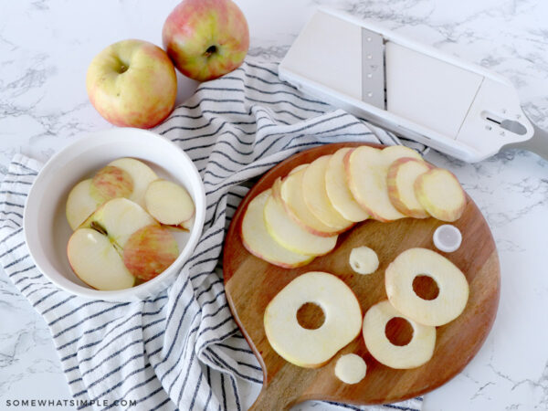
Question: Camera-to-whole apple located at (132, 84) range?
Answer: 74.0 cm

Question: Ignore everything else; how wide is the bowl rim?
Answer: 13.9 cm

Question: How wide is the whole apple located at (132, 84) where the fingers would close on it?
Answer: 8.0 cm

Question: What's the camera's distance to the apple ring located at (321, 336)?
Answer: 68.8 cm

